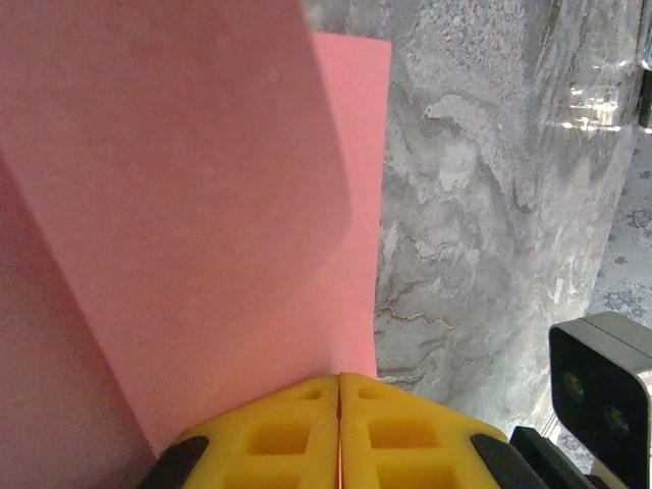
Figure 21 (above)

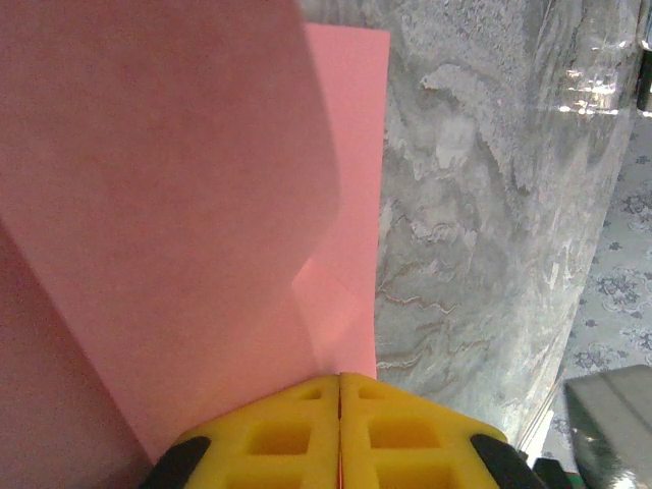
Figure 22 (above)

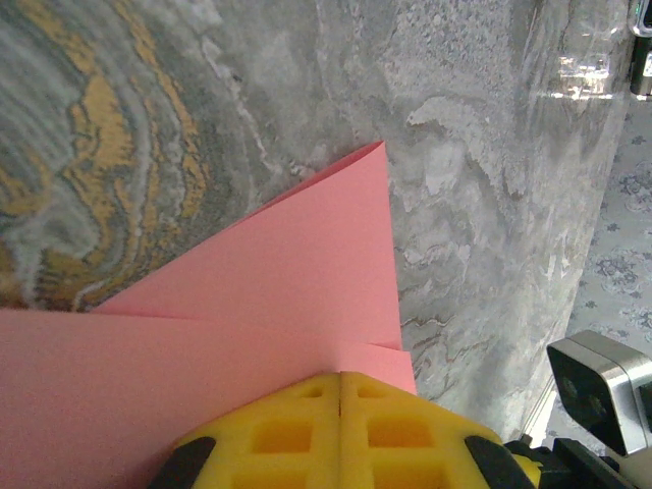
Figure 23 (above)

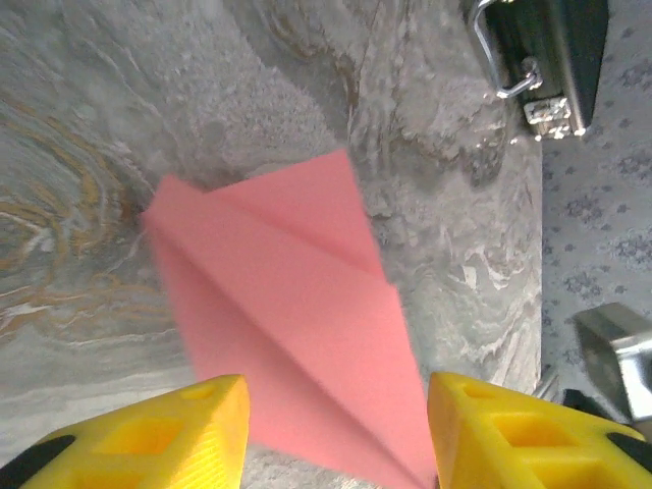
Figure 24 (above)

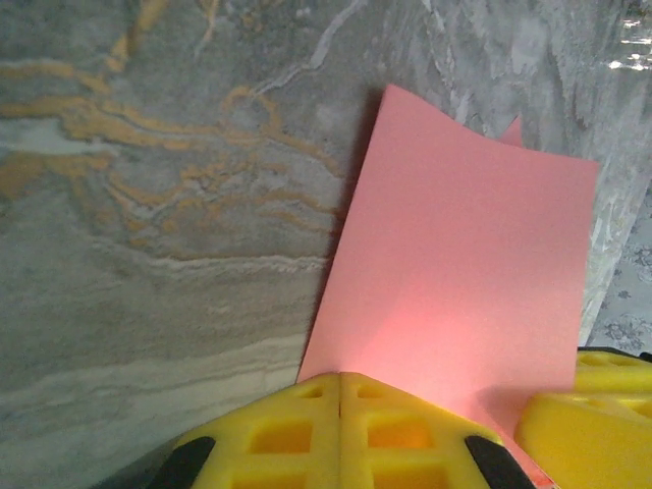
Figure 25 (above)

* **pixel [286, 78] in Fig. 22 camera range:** 6cm
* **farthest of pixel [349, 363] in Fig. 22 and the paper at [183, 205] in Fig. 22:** pixel [349, 363] in Fig. 22
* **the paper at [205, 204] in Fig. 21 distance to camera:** 6cm
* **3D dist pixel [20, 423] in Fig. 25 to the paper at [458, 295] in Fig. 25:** 9cm
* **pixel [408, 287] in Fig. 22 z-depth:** 11cm
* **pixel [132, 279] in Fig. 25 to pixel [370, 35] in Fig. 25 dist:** 5cm
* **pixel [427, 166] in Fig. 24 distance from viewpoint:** 31cm
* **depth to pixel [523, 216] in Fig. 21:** 18cm
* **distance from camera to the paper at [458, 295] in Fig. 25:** 11cm
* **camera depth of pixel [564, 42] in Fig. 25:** 13cm
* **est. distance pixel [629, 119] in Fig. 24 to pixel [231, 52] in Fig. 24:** 55cm
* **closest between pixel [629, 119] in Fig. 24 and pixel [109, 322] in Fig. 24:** pixel [109, 322] in Fig. 24
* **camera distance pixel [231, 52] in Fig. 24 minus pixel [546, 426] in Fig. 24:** 11cm
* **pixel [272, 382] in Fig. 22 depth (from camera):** 8cm
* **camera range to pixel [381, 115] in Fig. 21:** 8cm
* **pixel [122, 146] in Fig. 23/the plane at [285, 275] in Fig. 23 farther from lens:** the plane at [285, 275] in Fig. 23
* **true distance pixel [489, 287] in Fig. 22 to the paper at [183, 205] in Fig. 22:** 16cm
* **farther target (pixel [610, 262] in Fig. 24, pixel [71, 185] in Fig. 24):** pixel [610, 262] in Fig. 24
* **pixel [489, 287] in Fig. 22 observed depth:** 18cm
